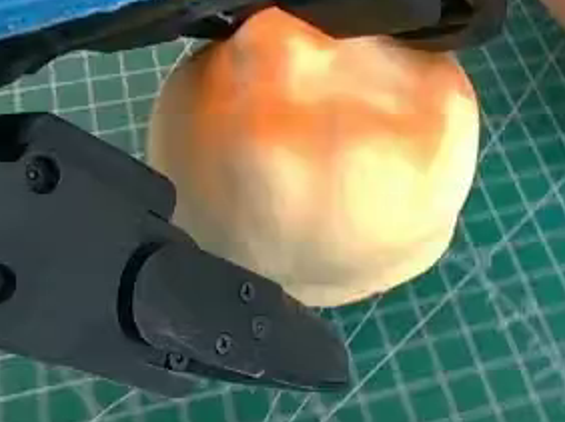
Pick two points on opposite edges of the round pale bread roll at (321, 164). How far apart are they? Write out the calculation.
Real span ~ 5.8 cm
Edge pixels: (150, 119), (464, 202)
Apparent span = sqrt((464 - 150)**2 + (202 - 119)**2) = 325 px
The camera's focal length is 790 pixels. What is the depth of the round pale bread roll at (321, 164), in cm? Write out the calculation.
Depth = focal length * real span / apparent span = 790 * 5.8 / 325 = 14.1 cm
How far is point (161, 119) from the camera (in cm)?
13.8
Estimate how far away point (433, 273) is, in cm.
19.6
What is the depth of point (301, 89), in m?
0.130
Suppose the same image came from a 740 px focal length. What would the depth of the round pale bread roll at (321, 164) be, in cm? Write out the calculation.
Depth = focal length * real span / apparent span = 740 * 5.8 / 325 = 13.2 cm
